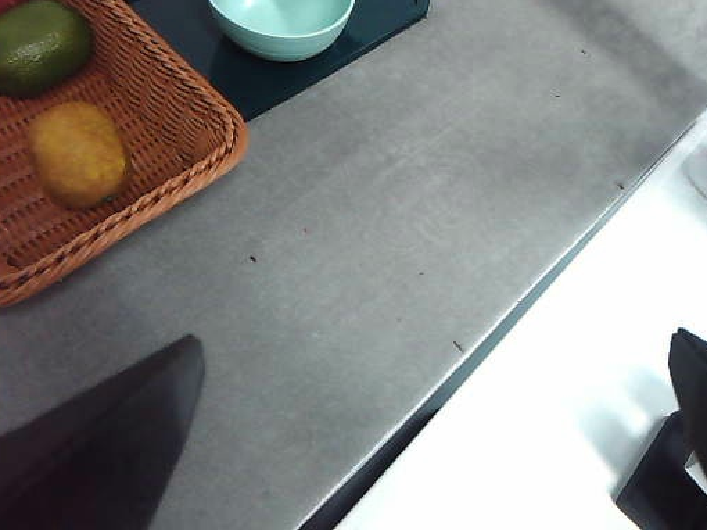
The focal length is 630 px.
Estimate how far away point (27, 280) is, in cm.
34.8
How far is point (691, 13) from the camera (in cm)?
71.6
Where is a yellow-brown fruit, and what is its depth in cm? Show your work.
Location: (76, 154)
Edges: (58, 106), (99, 205)
Size in the image = sqrt((99 - 58)^2 + (205 - 106)^2) = 107 px
Physical size ≈ 6.8 cm
Distance = focal length * physical size / size in the image = 630 * 6.8 / 107 = 40.0 cm
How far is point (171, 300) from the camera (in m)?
0.418
